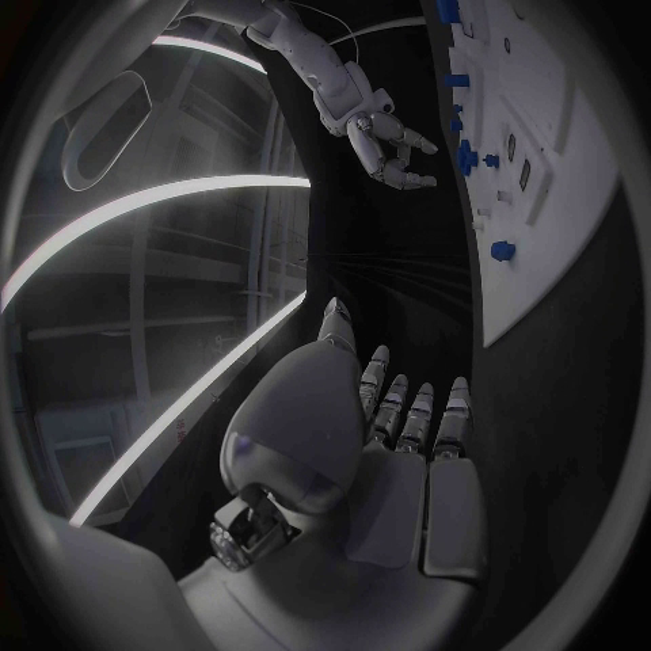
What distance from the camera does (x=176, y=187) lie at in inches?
39.05

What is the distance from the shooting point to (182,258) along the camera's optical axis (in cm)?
147.5

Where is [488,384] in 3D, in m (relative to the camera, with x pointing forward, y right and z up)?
(0.159, 0.180, -0.052)

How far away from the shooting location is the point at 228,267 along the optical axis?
1.903m

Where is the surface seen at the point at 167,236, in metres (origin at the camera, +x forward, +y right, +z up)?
(1.435, -1.698, 0.760)

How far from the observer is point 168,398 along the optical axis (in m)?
1.582

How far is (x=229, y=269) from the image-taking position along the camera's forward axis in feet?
6.289

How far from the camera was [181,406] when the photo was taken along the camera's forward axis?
1027mm

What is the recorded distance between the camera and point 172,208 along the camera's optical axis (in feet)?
4.668

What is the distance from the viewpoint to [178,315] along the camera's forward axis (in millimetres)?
1598

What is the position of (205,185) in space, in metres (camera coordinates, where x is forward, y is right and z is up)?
(1.168, -1.017, 0.936)

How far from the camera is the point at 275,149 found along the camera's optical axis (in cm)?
220.1
